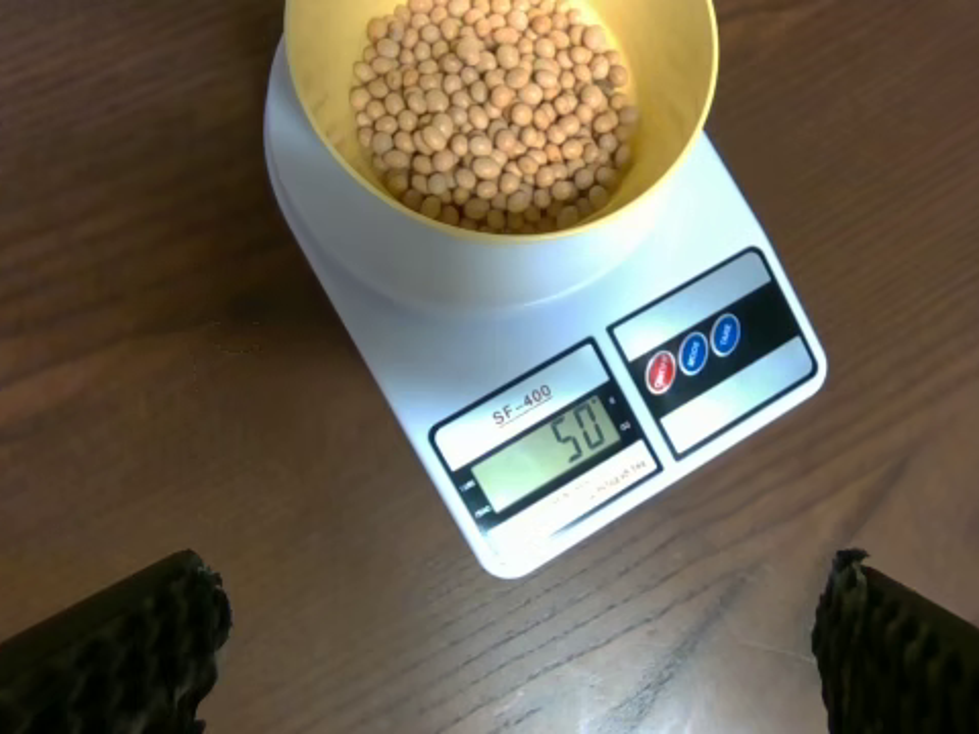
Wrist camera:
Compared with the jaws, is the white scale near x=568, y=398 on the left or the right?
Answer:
right
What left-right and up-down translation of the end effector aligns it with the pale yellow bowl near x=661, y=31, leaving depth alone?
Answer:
right: 4.2 centimeters and up: 7.6 centimeters
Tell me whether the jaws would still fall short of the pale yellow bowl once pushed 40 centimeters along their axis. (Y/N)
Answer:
N
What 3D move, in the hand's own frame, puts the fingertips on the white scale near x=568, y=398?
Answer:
right: 1.4 centimeters, down: 4.1 centimeters and forward: 13.5 centimeters
